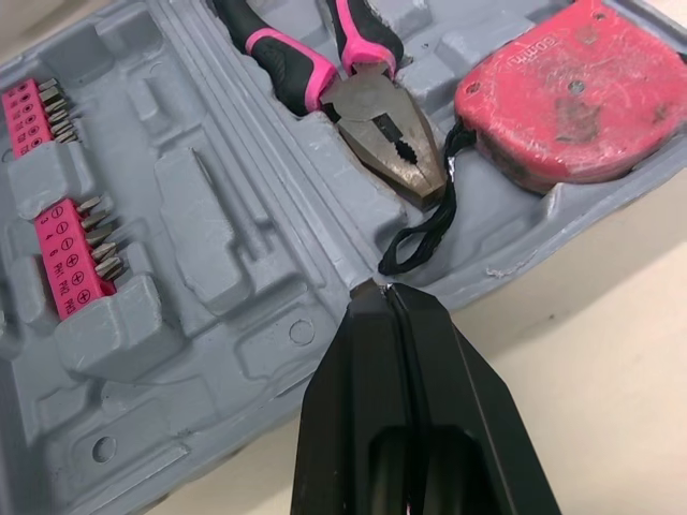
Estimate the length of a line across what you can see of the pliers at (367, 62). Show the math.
Real size ≈ 4.1 cm
Endpoints: (313, 111), (398, 36)
Size in pixels = sqrt((398 - 313)^2 + (111 - 36)^2) = 113 px
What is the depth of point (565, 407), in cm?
11.2
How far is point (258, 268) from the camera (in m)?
0.129
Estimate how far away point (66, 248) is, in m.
0.143
